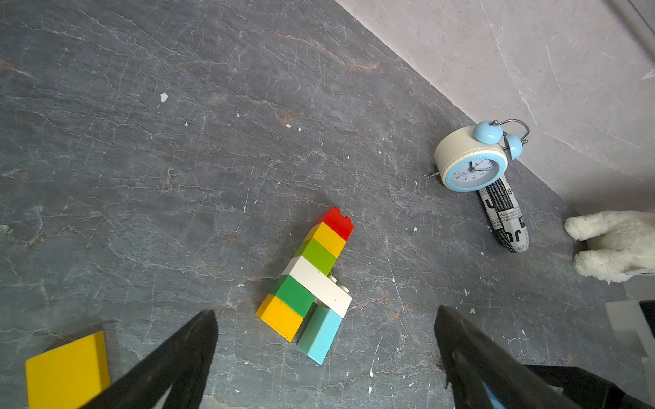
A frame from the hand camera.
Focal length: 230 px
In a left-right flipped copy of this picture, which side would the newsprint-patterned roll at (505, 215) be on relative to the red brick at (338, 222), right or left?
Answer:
left
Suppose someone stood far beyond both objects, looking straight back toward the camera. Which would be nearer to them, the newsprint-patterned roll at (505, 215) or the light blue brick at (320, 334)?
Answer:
the newsprint-patterned roll
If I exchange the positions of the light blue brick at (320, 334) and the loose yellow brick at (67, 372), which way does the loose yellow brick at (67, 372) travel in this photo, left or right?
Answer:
right
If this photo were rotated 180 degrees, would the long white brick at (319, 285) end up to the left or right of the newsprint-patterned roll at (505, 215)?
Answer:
right
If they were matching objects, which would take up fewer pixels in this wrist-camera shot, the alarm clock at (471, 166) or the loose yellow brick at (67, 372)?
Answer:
the alarm clock
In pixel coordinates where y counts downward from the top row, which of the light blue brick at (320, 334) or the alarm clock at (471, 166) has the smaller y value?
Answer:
the alarm clock
